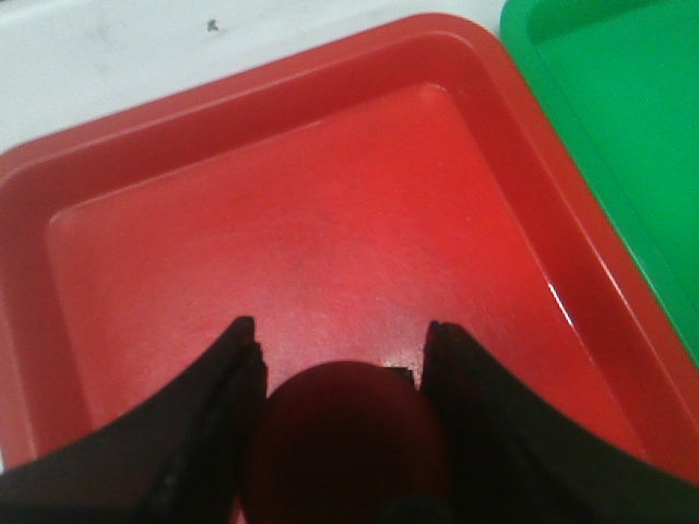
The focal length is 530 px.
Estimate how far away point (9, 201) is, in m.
0.24
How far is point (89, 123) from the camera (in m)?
0.25
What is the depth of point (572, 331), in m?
0.25
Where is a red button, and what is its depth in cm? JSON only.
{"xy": [344, 442], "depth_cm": 9.5}
